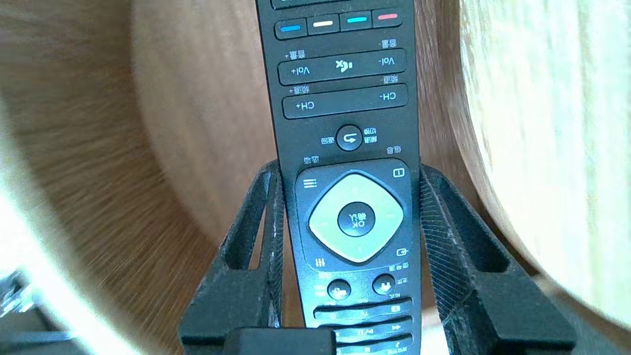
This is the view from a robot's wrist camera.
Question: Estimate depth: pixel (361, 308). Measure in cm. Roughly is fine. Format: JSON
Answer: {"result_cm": 12}

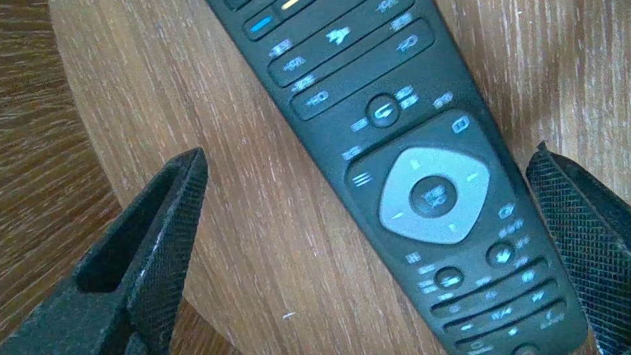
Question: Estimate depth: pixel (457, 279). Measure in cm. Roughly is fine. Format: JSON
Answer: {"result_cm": 13}

